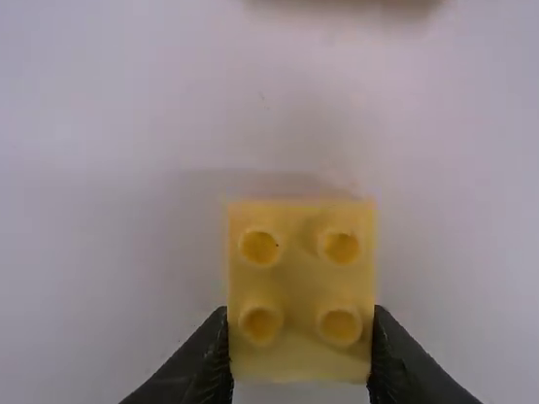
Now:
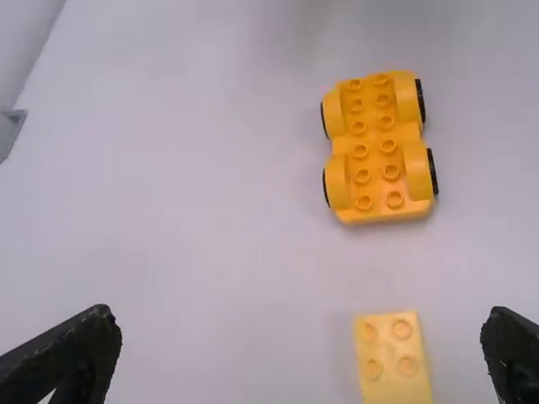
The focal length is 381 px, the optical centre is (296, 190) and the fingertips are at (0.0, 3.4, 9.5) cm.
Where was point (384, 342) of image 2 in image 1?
[295, 268]
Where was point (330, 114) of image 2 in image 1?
out of view
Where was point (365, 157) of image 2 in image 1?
out of view
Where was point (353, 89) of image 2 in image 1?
out of view
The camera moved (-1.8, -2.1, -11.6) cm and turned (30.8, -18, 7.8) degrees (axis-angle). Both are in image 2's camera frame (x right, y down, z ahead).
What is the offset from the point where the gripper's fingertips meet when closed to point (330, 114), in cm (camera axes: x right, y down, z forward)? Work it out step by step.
Same point in image 1: out of view, so can't triangulate
Depth ≈ 22.8 cm
Right of the camera = (x - centre x) × depth / focal length = (330 - 296) × 22.8 / 381 = 2.0 cm
Down from the camera = (y - centre y) × depth / focal length = (114 - 190) × 22.8 / 381 = -4.5 cm
Offset = (right, down, depth) - fingertips = (2.0, -4.5, 22.8) - (0.0, 3.4, 9.5) = (2.0, -7.9, 13.3) cm
Between the fingers? no
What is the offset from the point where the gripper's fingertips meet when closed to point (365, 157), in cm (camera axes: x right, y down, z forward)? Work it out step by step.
Same point in image 1: out of view, so can't triangulate
Depth ≈ 21.7 cm
Right of the camera = (x - centre x) × depth / focal length = (365 - 296) × 21.7 / 381 = 3.9 cm
Down from the camera = (y - centre y) × depth / focal length = (157 - 190) × 21.7 / 381 = -1.9 cm
Offset = (right, down, depth) - fingertips = (3.9, -1.9, 21.7) - (0.0, 3.4, 9.5) = (3.9, -5.3, 12.2) cm
Between the fingers? no
